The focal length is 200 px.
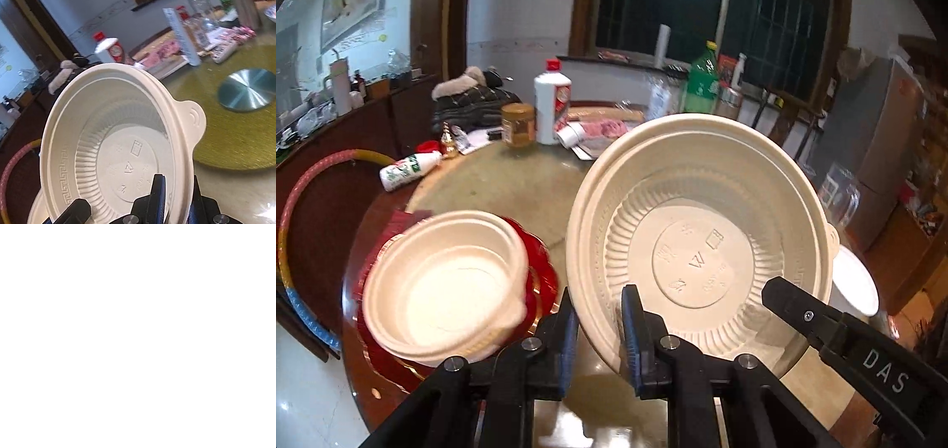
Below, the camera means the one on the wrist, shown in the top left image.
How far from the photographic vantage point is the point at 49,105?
147.1 cm

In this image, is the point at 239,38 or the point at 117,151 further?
the point at 239,38

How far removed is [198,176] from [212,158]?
3.9cm

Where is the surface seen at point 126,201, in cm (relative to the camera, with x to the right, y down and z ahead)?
(-1.1, 7.3, 15.6)

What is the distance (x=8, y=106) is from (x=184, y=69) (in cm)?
129.0

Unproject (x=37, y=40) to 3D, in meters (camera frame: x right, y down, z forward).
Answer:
(-0.874, -0.611, 1.527)

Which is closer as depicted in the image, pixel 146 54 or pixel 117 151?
pixel 117 151

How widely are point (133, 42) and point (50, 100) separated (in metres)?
0.911

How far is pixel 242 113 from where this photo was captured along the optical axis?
0.989 ft

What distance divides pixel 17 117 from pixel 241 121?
1.391 meters

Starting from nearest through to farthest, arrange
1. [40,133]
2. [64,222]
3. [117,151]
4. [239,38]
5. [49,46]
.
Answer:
[64,222] → [117,151] → [239,38] → [40,133] → [49,46]

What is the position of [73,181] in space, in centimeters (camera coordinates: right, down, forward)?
(-6.2, 6.3, 17.7)

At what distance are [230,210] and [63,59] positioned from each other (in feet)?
5.950

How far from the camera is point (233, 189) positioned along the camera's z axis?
0.243 meters

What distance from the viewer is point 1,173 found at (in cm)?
101.2

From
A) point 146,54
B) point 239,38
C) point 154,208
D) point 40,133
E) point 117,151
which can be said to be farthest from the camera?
point 40,133

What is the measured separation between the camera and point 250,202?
8.45 inches

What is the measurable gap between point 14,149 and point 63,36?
1094 mm

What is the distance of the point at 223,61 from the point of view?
441 mm

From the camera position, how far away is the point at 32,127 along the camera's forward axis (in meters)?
1.300

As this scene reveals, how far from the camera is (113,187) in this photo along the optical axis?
0.548ft

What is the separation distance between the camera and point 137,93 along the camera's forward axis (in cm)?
15.3
